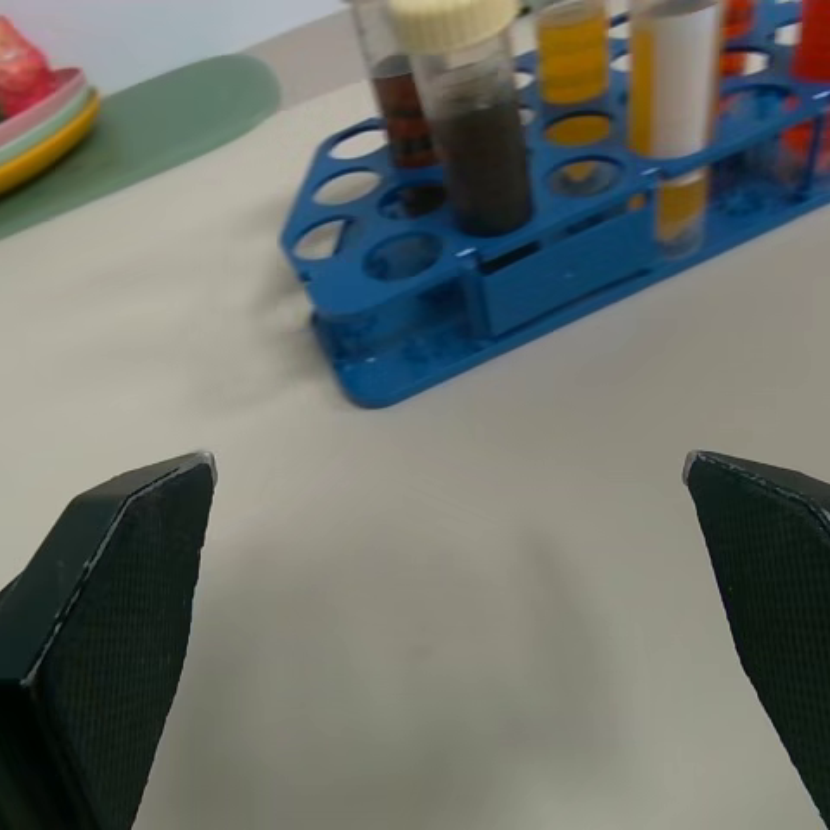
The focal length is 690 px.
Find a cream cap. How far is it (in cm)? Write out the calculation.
Pixel: (431, 26)
Edges: (396, 26), (505, 26)
Apparent span = 505 - 396 = 109 px
True span ≈ 2.9 cm
Distance from the camera = focal length · true span / apparent span = 690 · 2.9 / 109 = 18.4 cm
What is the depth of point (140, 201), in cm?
43.3
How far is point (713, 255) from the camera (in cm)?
25.7
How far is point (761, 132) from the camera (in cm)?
23.0
